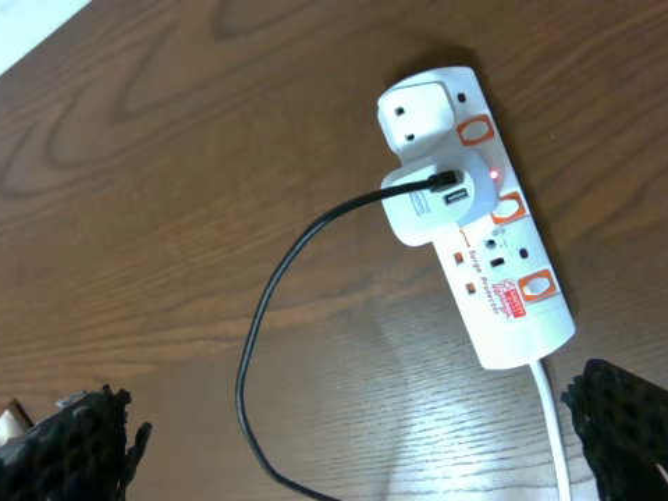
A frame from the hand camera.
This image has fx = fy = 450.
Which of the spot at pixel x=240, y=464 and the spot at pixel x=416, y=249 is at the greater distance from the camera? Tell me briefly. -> The spot at pixel x=240, y=464, I'd say.
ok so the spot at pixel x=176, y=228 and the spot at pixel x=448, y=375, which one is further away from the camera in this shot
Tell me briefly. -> Probably the spot at pixel x=176, y=228.
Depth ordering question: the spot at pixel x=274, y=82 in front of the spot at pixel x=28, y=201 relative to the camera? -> yes
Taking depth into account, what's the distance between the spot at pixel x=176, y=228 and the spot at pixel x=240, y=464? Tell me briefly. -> About 9.2 inches, straight-line.
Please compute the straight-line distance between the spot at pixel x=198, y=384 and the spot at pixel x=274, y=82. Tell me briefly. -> About 11.4 inches, straight-line.
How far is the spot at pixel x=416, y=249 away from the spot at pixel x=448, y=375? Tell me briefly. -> About 3.9 inches apart.
